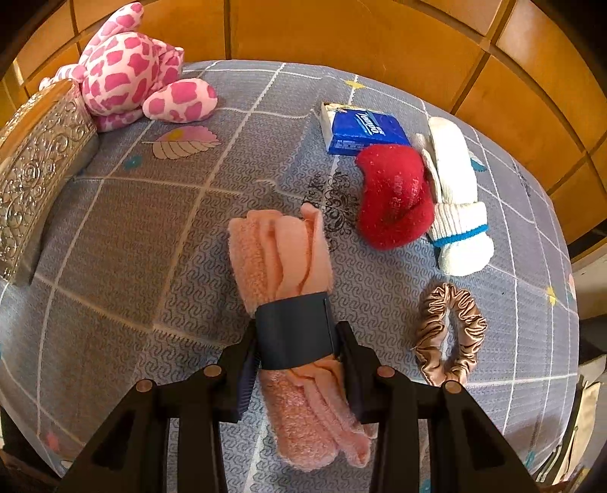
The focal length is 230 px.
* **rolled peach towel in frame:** Yes.
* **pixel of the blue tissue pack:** [364, 129]
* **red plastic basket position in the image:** Can't see any red plastic basket.
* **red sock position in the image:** [395, 197]
